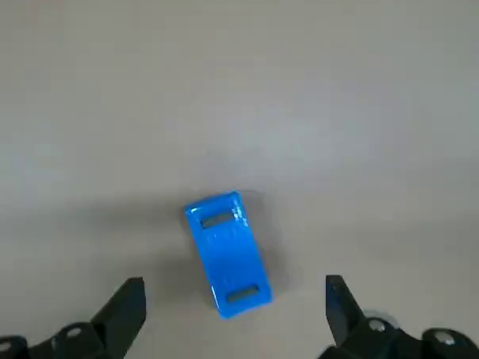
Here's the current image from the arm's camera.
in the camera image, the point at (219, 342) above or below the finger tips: below
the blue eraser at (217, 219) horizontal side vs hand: left
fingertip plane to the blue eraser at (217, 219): 139 mm
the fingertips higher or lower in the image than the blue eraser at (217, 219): lower
